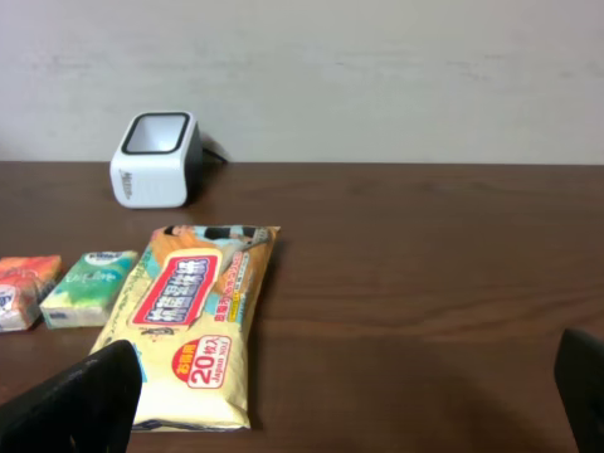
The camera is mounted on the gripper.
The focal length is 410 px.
the pale green wipes pack offset from the jaw tips along pointing direction (cm):
18.4
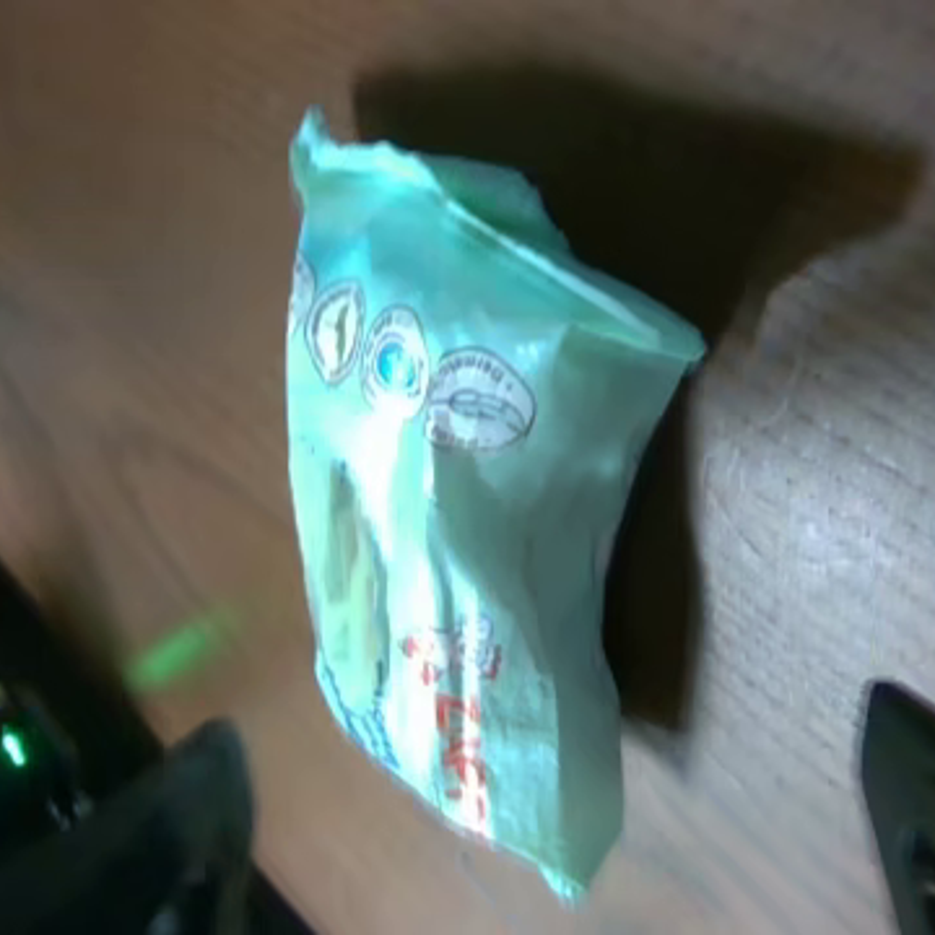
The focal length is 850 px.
the mint wipes packet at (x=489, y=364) offset from the jaw tips along pointing direction (cm):
2.7
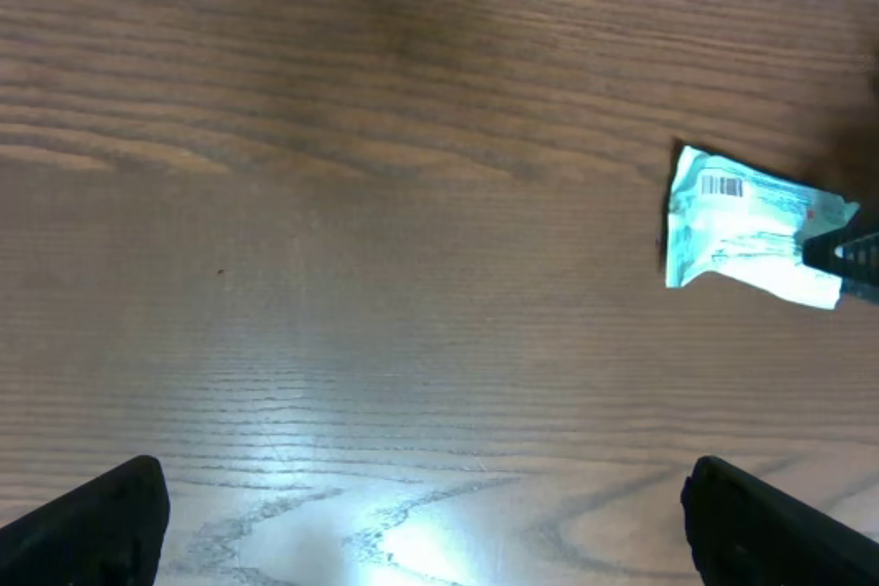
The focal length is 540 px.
the wipes packet offset from the jaw tips along pointing direction (cm):
26.3
